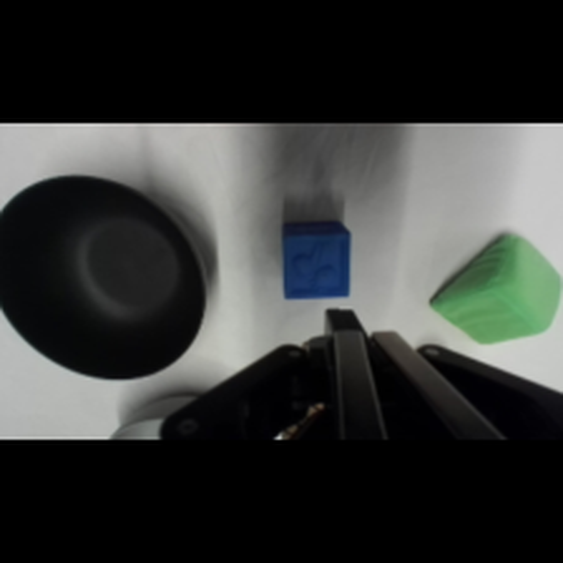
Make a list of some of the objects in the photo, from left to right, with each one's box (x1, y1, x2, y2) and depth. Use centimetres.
1. black bowl: [0, 176, 206, 380], 30.8 cm
2. blue block: [284, 221, 352, 299], 24.8 cm
3. green block: [432, 236, 563, 344], 26.1 cm

